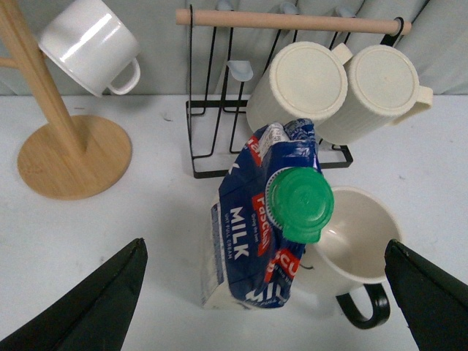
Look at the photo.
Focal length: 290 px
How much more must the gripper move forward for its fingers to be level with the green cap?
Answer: around 3.7 centimeters
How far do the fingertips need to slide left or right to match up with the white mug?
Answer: left 13.1 centimeters
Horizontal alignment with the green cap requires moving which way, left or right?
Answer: right
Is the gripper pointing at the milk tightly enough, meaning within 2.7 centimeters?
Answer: nope
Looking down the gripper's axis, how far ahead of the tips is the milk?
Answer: around 6.6 centimeters
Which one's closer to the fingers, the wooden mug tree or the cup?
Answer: the cup
